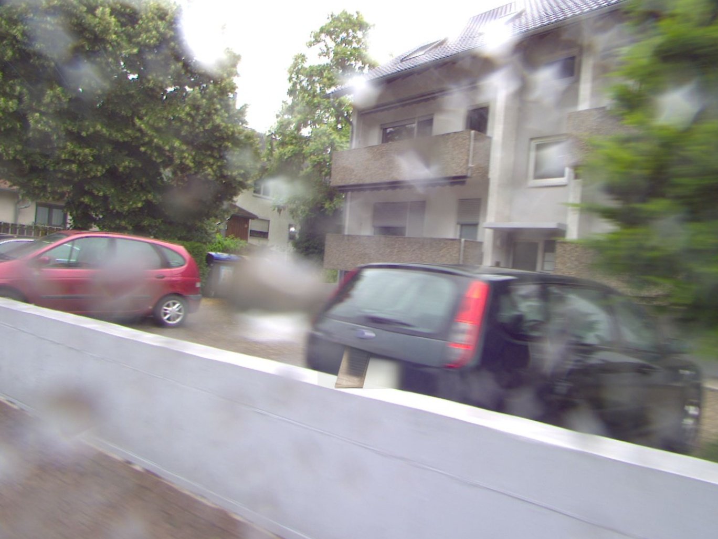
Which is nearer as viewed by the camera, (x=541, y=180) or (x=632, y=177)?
(x=632, y=177)

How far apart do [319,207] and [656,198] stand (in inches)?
1003

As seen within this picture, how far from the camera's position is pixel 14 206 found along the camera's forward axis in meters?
24.4

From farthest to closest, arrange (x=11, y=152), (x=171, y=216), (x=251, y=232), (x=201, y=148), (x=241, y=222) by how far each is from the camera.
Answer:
(x=251, y=232) → (x=241, y=222) → (x=171, y=216) → (x=201, y=148) → (x=11, y=152)

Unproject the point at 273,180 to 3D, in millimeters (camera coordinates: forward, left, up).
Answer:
(31916, 5160, 5180)

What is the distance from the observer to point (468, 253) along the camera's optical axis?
13.8m

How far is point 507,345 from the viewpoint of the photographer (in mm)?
2849

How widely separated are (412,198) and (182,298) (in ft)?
30.8

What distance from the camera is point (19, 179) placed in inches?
577

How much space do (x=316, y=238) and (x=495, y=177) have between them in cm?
1779

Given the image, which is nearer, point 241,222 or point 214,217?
point 214,217

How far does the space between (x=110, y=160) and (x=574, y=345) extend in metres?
14.6

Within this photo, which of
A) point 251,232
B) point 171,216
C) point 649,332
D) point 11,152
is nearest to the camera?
point 649,332

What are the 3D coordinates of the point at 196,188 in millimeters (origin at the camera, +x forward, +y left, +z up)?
(16450, 5058, 2437)

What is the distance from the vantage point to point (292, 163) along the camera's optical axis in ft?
94.7

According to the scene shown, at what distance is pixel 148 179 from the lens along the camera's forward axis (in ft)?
51.3

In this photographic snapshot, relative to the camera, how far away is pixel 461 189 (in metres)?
15.7

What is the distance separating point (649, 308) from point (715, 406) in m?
6.45

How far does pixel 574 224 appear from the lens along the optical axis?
12.1 m

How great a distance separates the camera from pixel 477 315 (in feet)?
9.56

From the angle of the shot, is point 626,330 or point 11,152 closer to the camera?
point 626,330

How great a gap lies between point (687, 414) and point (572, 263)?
6779mm

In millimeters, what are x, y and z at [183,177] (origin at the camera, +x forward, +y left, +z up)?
(17706, 5858, 2958)
